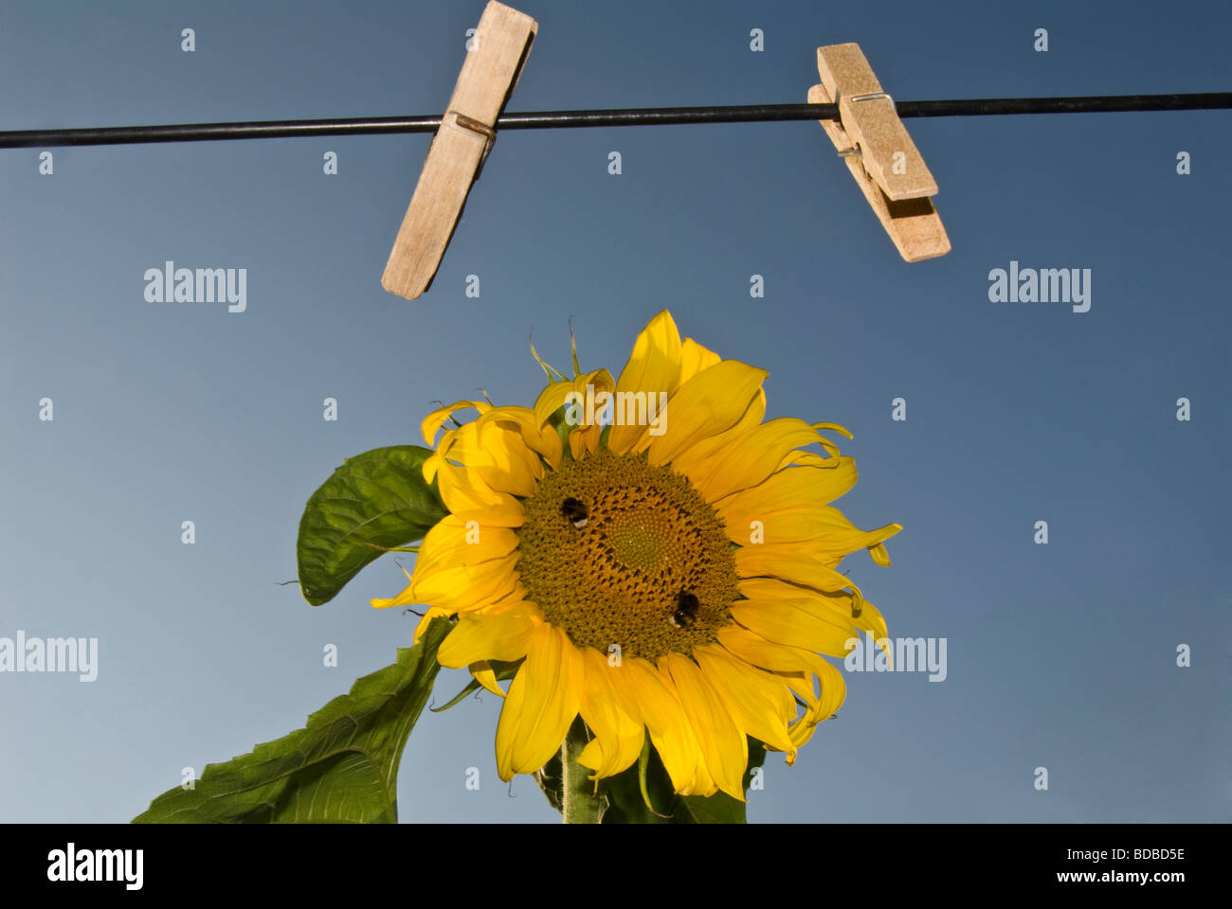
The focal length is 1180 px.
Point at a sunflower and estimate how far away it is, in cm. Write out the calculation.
Pixel: (645, 565)
Endpoints: (424, 436), (842, 676)
Apparent span = √((842 - 424)² + (676 - 436)²) = 482 px
Real span ≈ 15.3 cm
Distance from the camera = focal length · real span / apparent span = 1180 · 15.3 / 482 = 37.5 cm
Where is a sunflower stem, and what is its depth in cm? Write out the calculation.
Pixel: (578, 781)
Endpoints: (574, 719), (583, 823)
Apparent span = √((583 - 574)² + (823 - 719)²) = 104 px
Real span ≈ 3.2 cm
Distance from the camera = focal length · real span / apparent span = 1180 · 3.2 / 104 = 36.3 cm
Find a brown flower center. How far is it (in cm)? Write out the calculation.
Pixel: (626, 557)
Endpoints: (533, 495), (727, 623)
Apparent span = √((727 - 533)² + (623 - 495)²) = 232 px
Real span ≈ 7.4 cm
Distance from the camera = focal length · real span / apparent span = 1180 · 7.4 / 232 = 37.6 cm
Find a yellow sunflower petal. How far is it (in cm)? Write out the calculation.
Pixel: (540, 703)
Endpoints: (509, 778), (563, 630)
Apparent span = √((563 - 509)² + (778 - 630)²) = 158 px
Real span ≈ 4.5 cm
Distance from the camera = focal length · real span / apparent span = 1180 · 4.5 / 158 = 33.6 cm
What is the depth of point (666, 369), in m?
0.38
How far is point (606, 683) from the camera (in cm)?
36.2
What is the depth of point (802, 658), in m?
0.38
